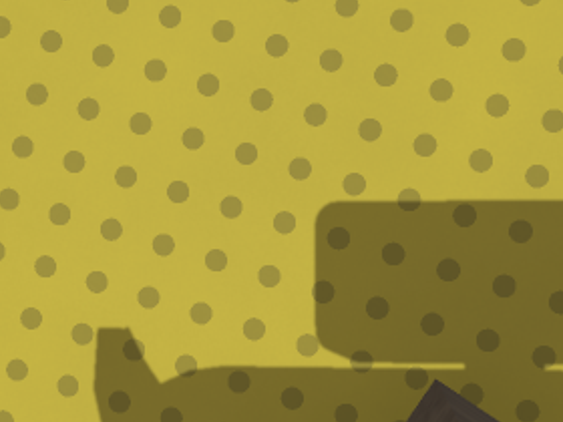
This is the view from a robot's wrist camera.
Give me the range from the camera to point <276, 189>.
a) 185 millimetres
b) 396 millimetres
a) 185 millimetres

Give me the range from the camera to point <346, 382>.
a) 86 millimetres
b) 185 millimetres
c) 40 millimetres
b) 185 millimetres

Give me the range from the camera to point <535, 362>.
a) 183 millimetres
b) 116 millimetres
a) 183 millimetres

Give me the range from the camera to point <17, 222>.
a) 188 millimetres
b) 313 millimetres
a) 188 millimetres

Give me the range from the camera to point <69, 384>.
a) 188 millimetres
b) 316 millimetres
a) 188 millimetres

